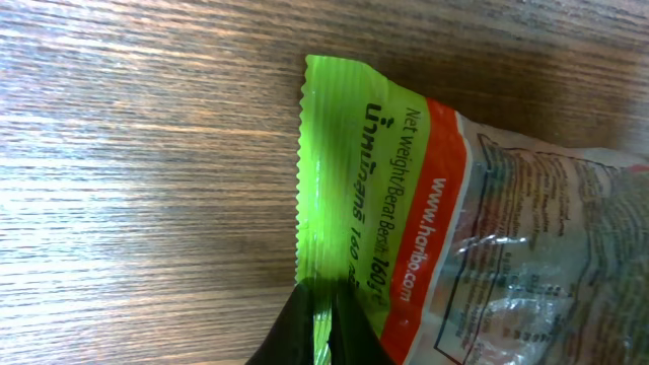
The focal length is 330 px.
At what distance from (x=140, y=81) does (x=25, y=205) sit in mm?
37

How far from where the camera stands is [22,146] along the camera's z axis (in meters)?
0.064

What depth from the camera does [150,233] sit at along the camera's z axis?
0.079 m

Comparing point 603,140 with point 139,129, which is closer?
point 139,129

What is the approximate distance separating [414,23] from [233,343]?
0.336ft

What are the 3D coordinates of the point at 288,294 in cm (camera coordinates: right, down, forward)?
(-1.1, 3.3, 9.9)

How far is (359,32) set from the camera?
2.79 inches

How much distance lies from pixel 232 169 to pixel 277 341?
39 millimetres

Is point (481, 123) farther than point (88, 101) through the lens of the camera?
Yes

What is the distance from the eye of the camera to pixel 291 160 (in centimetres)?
8.0

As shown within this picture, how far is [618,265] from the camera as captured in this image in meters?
0.090

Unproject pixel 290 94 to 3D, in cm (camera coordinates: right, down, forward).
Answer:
(-0.8, -2.0, 7.3)

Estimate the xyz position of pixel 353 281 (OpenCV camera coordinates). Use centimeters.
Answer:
(0.7, 2.5, 8.3)

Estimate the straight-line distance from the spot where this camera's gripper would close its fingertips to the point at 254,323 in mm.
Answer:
23

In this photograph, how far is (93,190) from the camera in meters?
0.071

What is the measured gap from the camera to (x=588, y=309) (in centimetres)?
8.9

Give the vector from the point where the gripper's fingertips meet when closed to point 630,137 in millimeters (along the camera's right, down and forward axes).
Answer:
(101, -49, 12)

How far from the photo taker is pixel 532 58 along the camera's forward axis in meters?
0.085

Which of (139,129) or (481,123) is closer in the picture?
(139,129)

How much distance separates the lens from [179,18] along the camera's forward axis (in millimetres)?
61

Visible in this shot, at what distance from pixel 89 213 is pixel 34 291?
2.6 cm

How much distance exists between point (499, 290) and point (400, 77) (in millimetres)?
59

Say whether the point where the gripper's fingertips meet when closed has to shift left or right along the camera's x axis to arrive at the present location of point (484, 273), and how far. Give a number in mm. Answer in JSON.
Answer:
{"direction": "right", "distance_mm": 41}
